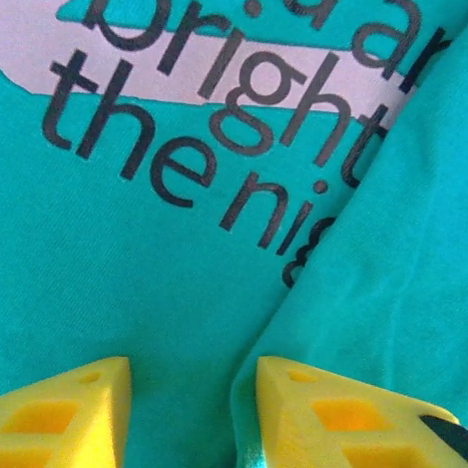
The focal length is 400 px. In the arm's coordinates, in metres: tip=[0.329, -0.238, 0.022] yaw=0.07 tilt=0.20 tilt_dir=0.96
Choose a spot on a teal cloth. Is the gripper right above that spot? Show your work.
Teal cloth: pixel (30, 265)
Where the gripper would land: (194, 377)
Gap right in the image: about -0.033 m
Gap up in the image: about 0.031 m
Image right, in the arm's axes = (cos(yaw), sin(yaw)) = (cos(0.07), sin(0.07)) = (0.998, 0.070)
Image up, in the arm's axes = (-sin(yaw), cos(yaw)) = (-0.070, 0.998)
Move = gap right * image right + gap up * image up = -0.033 * (0.998, 0.070) + 0.031 * (-0.070, 0.998) = (-0.035, 0.029) m
Target = tip + move = (0.329, -0.238) + (-0.035, 0.029) = (0.294, -0.209) m
Distance to move = sqrt((-0.035)^2 + 0.029^2) = 0.045 m
Lined up (within 0.02 m)? 0.045 >= 0.02, so no
